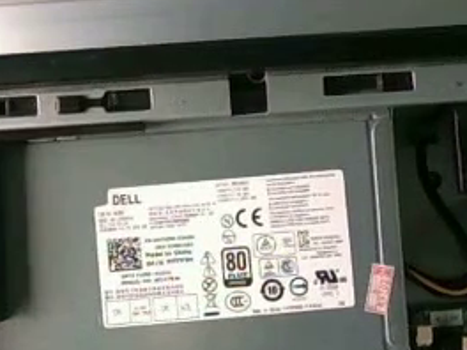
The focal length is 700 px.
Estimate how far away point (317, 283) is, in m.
0.214
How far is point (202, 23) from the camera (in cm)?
37.6
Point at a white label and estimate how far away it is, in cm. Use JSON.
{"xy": [232, 248], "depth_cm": 21.5}
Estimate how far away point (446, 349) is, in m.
0.348
